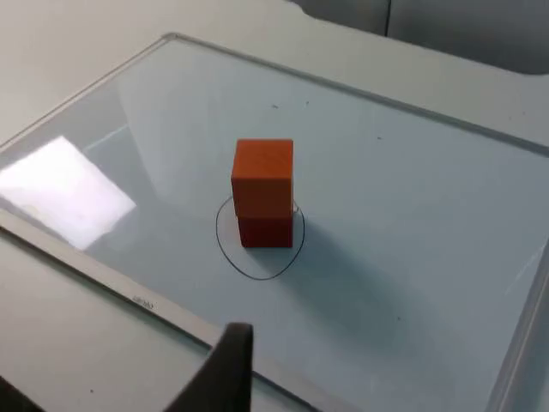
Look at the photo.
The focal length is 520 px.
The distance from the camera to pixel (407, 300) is 45.0 centimetres.
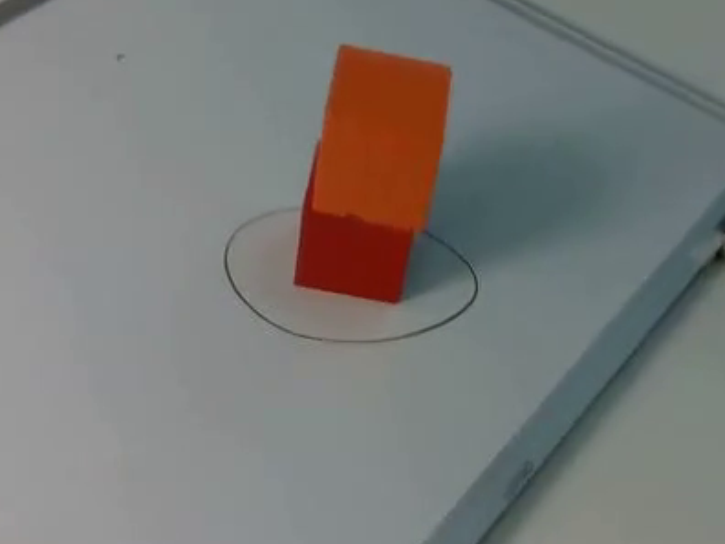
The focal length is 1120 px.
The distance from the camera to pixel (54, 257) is 52.1 centimetres.
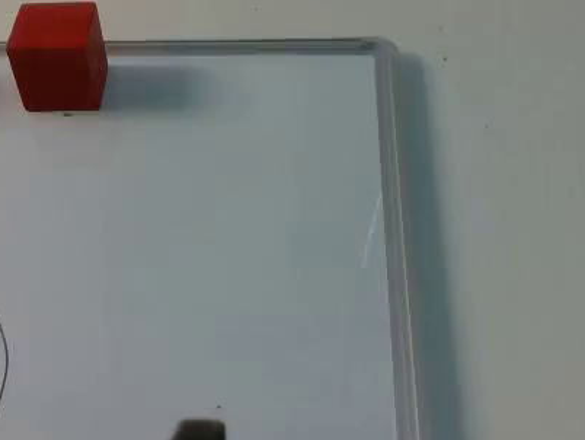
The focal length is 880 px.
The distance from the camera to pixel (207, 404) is 42.2 centimetres.
